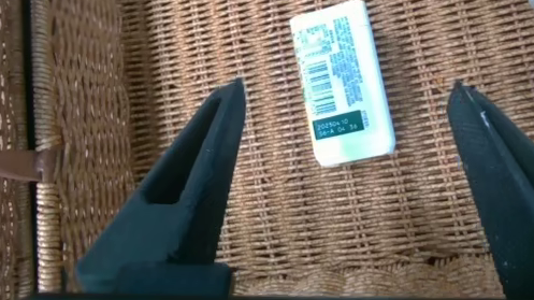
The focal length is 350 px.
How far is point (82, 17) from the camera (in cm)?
22.1
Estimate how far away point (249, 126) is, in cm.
23.2
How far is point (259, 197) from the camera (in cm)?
22.5
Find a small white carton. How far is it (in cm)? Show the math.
Location: (343, 82)
Opposite edges: (326, 9), (357, 161)
Size in the image = √((357 − 326)² + (161 − 9)²) = 155 px
Actual size ≈ 7.9 cm
Distance = focal length × actual size / size in the image = 350 × 7.9 / 155 = 17.8 cm
